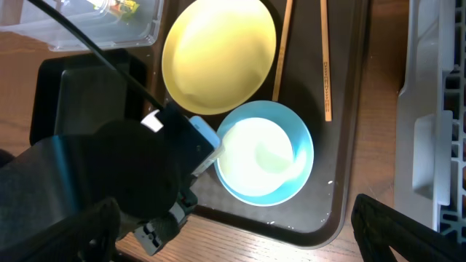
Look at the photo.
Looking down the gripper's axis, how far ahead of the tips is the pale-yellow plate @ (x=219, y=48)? approx. 0.303 metres
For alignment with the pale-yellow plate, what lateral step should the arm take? 0.019 metres left
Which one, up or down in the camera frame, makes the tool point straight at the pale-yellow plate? up
